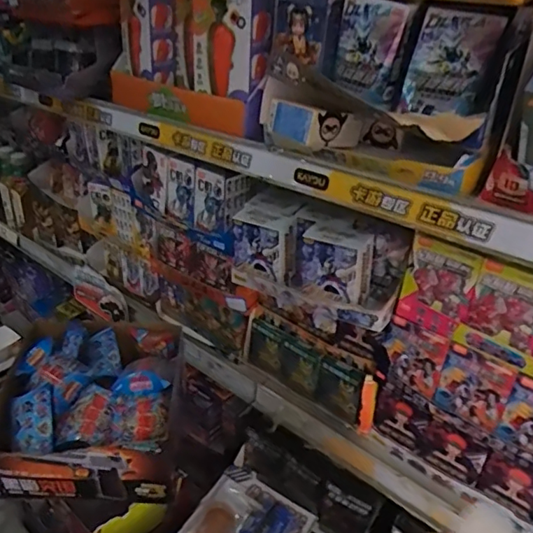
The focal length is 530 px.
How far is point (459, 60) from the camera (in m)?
0.489
